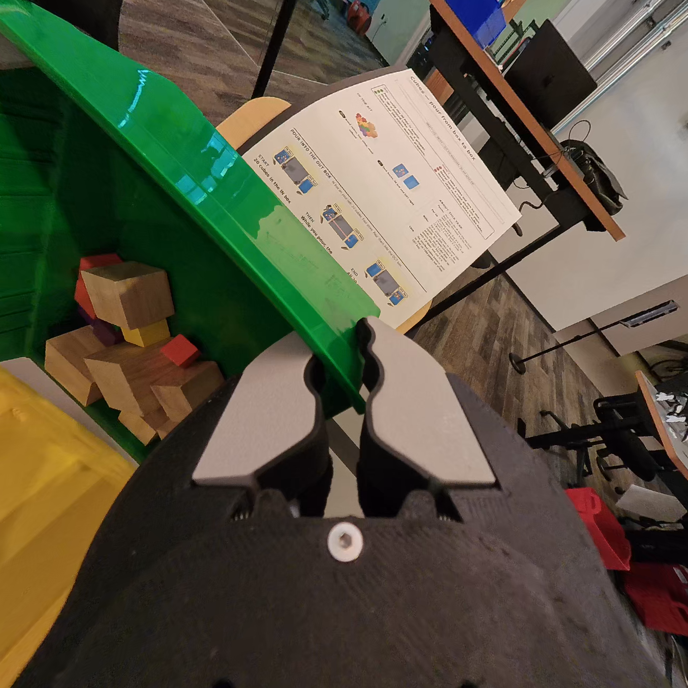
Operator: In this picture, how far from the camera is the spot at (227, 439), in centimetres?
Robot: 7.1 cm.
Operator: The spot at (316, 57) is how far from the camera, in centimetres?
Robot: 362.5 cm.
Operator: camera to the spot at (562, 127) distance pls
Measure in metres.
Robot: 3.092 m.
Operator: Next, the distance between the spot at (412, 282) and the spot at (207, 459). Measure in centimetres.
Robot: 33.6 cm.
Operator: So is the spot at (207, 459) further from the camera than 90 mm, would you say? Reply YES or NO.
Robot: NO.
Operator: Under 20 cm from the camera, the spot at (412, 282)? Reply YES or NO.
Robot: NO.
